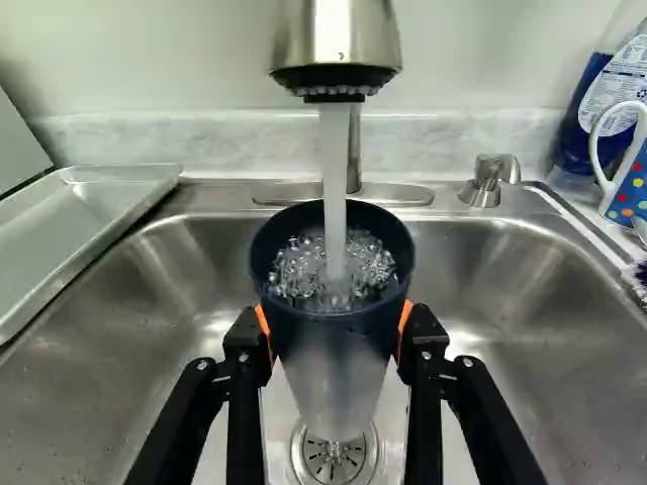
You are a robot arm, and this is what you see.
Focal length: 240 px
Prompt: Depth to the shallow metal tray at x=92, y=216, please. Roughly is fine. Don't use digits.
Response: three hundred twenty-eight millimetres

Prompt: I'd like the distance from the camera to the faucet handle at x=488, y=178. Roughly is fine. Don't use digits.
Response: three hundred eight millimetres

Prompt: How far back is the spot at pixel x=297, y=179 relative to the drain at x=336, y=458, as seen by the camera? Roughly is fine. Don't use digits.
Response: one hundred six millimetres

